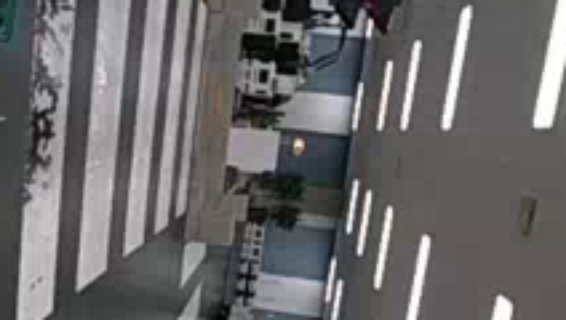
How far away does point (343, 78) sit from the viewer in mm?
14610

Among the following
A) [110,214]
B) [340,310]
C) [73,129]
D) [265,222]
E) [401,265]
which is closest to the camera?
[73,129]

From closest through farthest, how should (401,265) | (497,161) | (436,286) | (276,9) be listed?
1. (497,161)
2. (436,286)
3. (401,265)
4. (276,9)

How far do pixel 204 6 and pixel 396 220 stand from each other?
13.364 feet

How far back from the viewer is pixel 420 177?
737.2 centimetres

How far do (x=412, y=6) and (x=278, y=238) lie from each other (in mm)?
6862

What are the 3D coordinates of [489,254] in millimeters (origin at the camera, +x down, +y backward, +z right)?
(734, -4647, 1549)

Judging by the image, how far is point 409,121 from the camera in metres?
8.54

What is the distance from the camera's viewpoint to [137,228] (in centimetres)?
438.9

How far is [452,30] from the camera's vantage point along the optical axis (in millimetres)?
7029

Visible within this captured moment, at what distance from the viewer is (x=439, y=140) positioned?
681.7 centimetres

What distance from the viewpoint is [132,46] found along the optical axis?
3711 millimetres

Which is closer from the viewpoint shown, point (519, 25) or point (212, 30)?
point (519, 25)

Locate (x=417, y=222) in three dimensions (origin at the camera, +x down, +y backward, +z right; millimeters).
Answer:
(753, -7098, 1550)

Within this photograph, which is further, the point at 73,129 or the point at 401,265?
the point at 401,265

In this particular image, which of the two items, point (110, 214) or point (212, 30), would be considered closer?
point (110, 214)

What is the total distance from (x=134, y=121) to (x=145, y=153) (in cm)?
48.5

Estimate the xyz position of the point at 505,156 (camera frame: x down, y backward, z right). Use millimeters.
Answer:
(-15, -4706, 1652)

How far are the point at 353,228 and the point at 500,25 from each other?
7351mm

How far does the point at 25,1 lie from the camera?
2.20m

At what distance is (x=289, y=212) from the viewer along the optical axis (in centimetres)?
1456.9

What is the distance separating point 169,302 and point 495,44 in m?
4.08

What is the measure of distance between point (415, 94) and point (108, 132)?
580.6 cm
